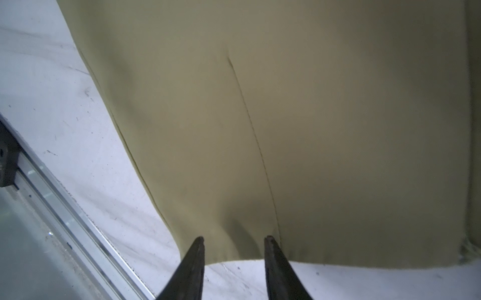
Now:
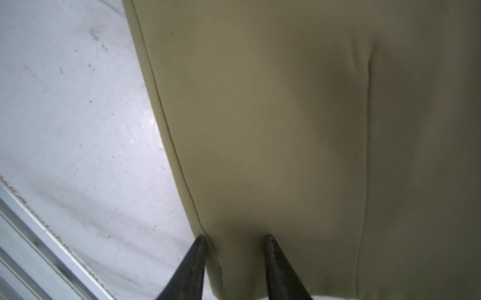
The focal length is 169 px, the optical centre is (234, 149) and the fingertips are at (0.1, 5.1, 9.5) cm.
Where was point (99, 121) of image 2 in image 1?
[98, 143]
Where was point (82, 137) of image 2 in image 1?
[92, 155]
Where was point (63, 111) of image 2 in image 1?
[82, 142]
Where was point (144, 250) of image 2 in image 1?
[134, 225]
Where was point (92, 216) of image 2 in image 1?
[105, 205]
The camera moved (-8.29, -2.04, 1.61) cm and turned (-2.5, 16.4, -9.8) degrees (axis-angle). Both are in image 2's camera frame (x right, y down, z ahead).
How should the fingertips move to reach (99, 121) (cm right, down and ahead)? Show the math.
Match in image 1: (98, 143)
Lens distortion: small
Without the rotation = (98, 143) rotated by (2.5, -16.4, 9.8) degrees = (-5, 95)
Parallax in x = -5 − 99 = -104 px
Pixels from centre = -5 − 234 = -239 px
Depth = (focal length × move right − pixels from centre × move ahead) ÷ parallax = (169 × (-8.29) − (-239) × 1.61) ÷ (-104) = (-1401.01 − (-384.79)) ÷ (-104) = -1016.22 ÷ (-104) = 9.8 cm
Right of the camera = (x − centre x) × depth ÷ focal length = (99 − 234) × 9.8 ÷ 169 = -7.8 cm
Down from the camera = (y − centre y) × depth ÷ focal length = (121 − 149) × 9.8 ÷ 169 = -1.6 cm
From the fingertips = (right, down, depth) − fingertips = (-7.8, -1.6, 9.8) − (0.1, 5.1, 9.5) = (-7.9, -6.7, 0.3) cm
Would closing now pinch that exact spot? no
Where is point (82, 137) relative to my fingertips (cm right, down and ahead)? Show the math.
Match in image 1: (92, 155)
Lens distortion: small
Without the rotation = (92, 155) rotated by (2.5, -16.4, 9.8) degrees = (-19, 110)
Parallax in x = -19 − 82 = -101 px
Pixels from centre = -19 − 234 = -253 px
Depth = (focal length × move right − pixels from centre × move ahead) ÷ parallax = (169 × (-8.29) − (-253) × 1.61) ÷ (-101) = (-1401.01 − (-407.33)) ÷ (-101) = -993.68 ÷ (-101) = 9.8 cm
Right of the camera = (x − centre x) × depth ÷ focal length = (82 − 234) × 9.8 ÷ 169 = -8.8 cm
Down from the camera = (y − centre y) × depth ÷ focal length = (137 − 149) × 9.8 ÷ 169 = -0.7 cm
From the fingertips = (right, down, depth) − fingertips = (-8.8, -0.7, 9.8) − (0.1, 5.1, 9.5) = (-8.9, -5.8, 0.3) cm
Would closing now pinch that exact spot? no
